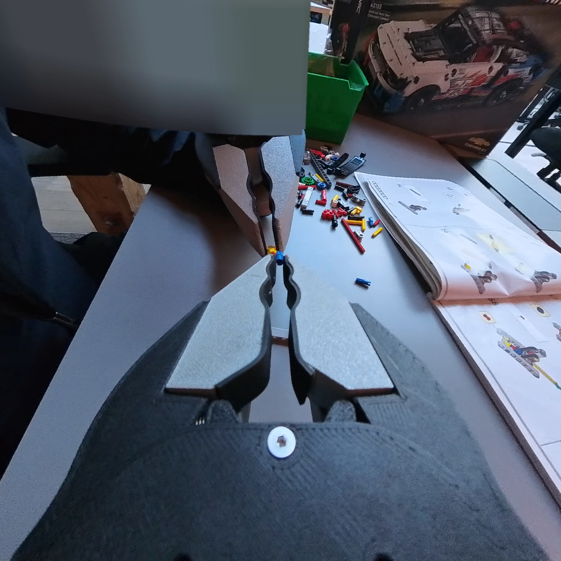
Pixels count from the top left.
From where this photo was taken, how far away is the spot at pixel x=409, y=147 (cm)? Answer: 52.8 cm.
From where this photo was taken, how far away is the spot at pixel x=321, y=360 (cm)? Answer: 7.2 cm.
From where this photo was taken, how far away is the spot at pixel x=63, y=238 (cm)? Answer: 111.9 cm.
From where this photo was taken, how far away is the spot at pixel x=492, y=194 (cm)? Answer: 43.5 cm.
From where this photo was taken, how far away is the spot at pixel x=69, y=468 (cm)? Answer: 13.7 cm.
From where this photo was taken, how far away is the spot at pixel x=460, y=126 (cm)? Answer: 54.5 cm.
